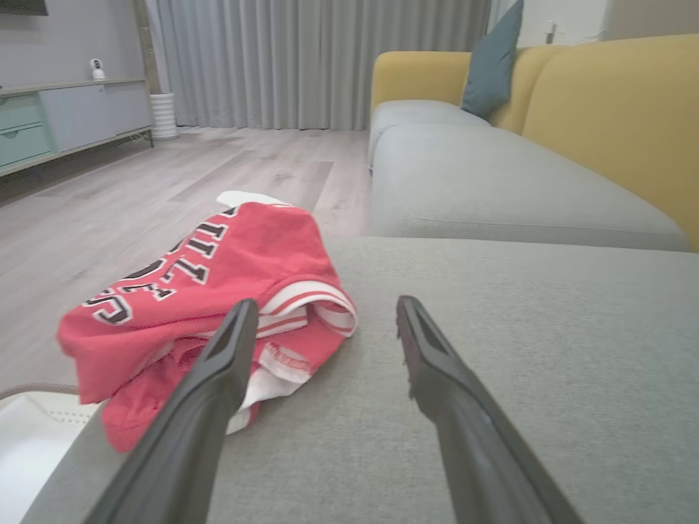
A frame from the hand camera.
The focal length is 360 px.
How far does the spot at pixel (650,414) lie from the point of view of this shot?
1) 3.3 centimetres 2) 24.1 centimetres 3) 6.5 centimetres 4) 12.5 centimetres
2) 24.1 centimetres
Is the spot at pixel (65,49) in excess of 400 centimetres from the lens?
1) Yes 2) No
2) No
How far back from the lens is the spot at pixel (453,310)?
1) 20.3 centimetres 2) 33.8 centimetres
2) 33.8 centimetres
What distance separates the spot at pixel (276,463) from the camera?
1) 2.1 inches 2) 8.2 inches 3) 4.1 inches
2) 8.2 inches
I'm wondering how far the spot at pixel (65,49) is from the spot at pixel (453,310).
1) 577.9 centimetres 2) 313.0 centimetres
2) 313.0 centimetres
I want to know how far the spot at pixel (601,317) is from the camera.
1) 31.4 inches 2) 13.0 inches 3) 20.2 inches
2) 13.0 inches
